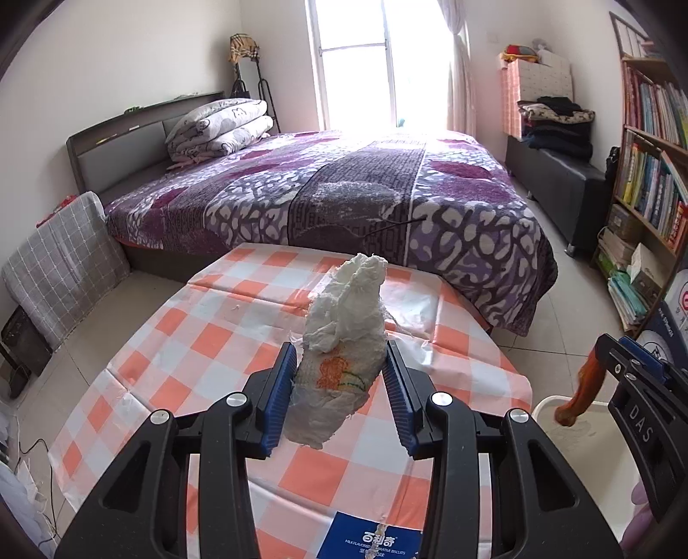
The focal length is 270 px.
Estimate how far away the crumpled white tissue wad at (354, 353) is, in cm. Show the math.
Physical size ≈ 3.5 cm
Opposite edges: (302, 343), (384, 360)
Apparent size = √((384 - 302)² + (360 - 343)²) = 84 px
Depth = focal length × physical size / apparent size = 270 × 3.5 / 84 = 11.2 cm
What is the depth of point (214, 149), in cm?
137.6
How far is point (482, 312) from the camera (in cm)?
46.0
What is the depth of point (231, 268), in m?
0.509
